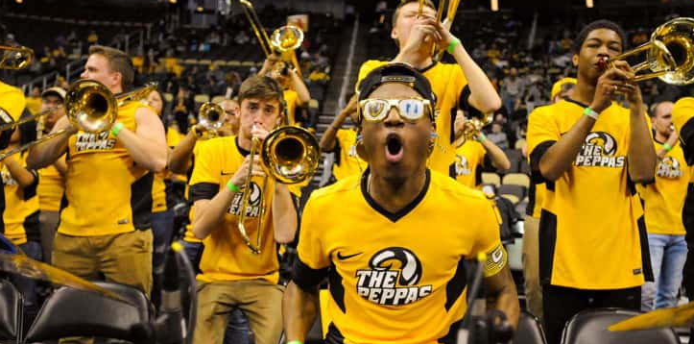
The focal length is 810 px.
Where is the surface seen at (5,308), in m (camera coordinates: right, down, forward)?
(-1.43, 0.57, 3.36)

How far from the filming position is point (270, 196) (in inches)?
159

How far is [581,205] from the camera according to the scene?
142 inches

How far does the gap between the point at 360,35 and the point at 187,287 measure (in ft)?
77.5

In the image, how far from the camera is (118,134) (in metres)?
4.24

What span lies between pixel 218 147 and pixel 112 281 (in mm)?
837

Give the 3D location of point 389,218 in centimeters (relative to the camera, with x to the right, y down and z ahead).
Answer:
(14, 15, 268)

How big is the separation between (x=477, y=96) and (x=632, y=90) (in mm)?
666

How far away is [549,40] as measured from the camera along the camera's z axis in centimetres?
2269

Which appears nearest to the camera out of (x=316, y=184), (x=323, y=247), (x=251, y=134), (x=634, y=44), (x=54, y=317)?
(x=323, y=247)

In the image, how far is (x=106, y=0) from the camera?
27917mm

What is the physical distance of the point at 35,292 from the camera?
197 inches

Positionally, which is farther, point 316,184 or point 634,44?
point 634,44

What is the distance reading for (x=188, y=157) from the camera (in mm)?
5057

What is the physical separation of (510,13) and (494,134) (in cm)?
1375

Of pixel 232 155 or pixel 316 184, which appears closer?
pixel 232 155

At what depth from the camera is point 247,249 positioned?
390 centimetres

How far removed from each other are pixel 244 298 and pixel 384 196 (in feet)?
4.50

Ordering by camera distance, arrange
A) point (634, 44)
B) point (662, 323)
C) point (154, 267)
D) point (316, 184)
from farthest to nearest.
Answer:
point (634, 44) → point (316, 184) → point (154, 267) → point (662, 323)

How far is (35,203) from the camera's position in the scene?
535 cm

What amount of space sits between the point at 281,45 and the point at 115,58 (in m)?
1.78

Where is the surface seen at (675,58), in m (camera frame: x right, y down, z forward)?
(1.53, -0.53, 3.81)

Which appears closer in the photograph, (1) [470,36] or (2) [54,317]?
(2) [54,317]
